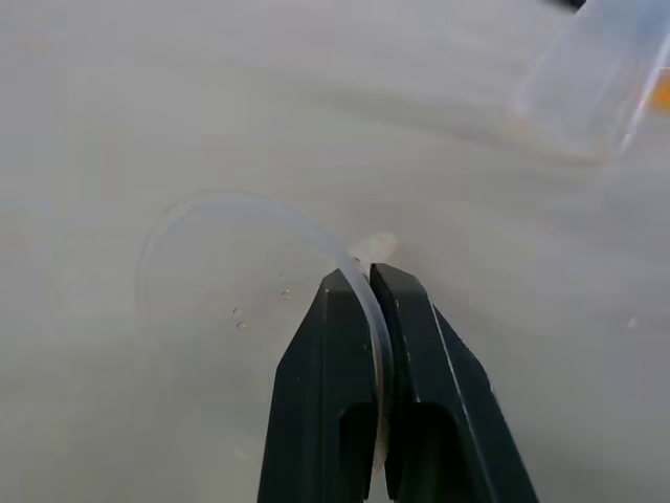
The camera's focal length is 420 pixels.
The z-distance from the camera to point x=315, y=313 is 71 mm.
Looking through the camera, point x=470, y=362 is about 63 mm away.
The camera is separated from point x=387, y=442 by 65 mm.
The camera is separated from point x=375, y=372 by 62 mm.
The z-distance from the camera to point x=423, y=300 is 72 mm.
Going straight from point x=423, y=300 to point x=387, y=442 covers 24 mm.
The camera's distance to point x=464, y=370 comes out to 62 mm.
